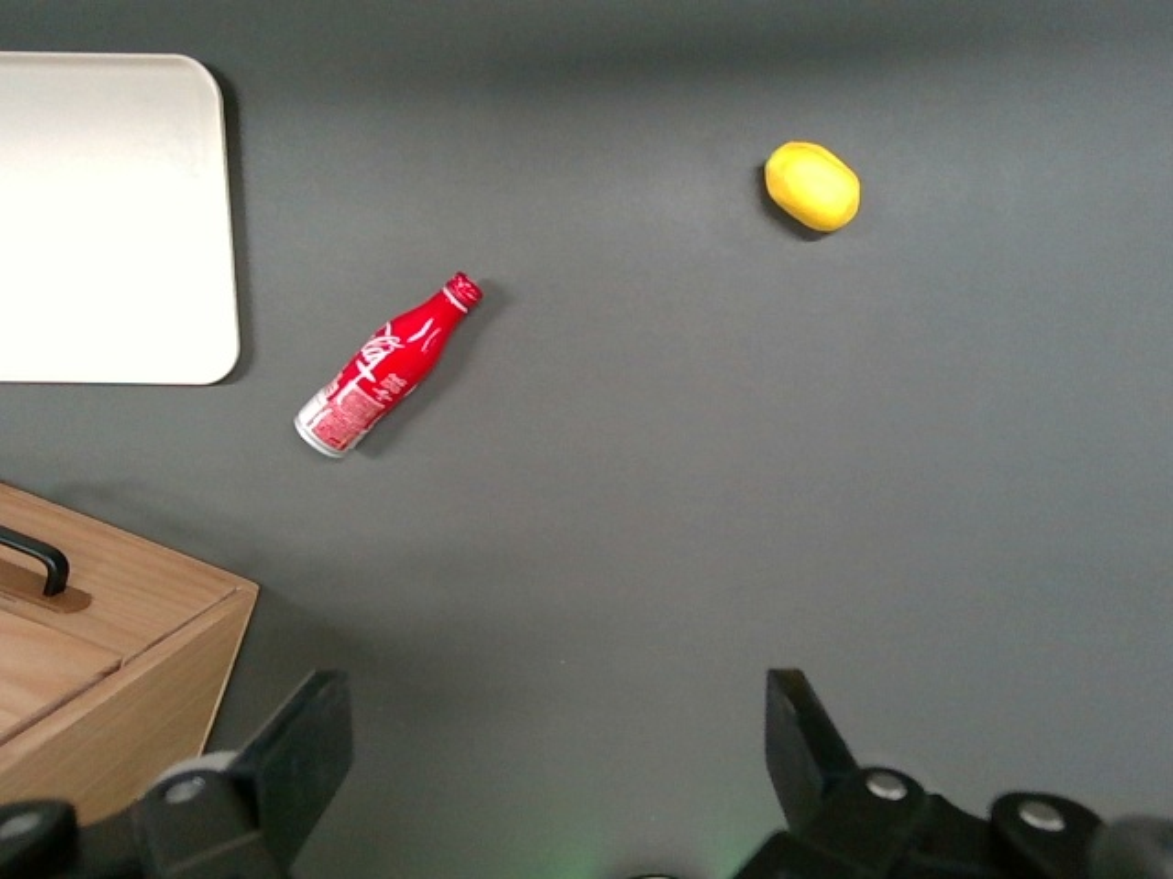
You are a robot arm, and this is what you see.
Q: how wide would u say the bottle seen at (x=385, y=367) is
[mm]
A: 52 mm
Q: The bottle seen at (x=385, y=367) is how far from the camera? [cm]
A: 56.5 cm
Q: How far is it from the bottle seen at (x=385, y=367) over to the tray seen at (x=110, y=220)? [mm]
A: 282 mm
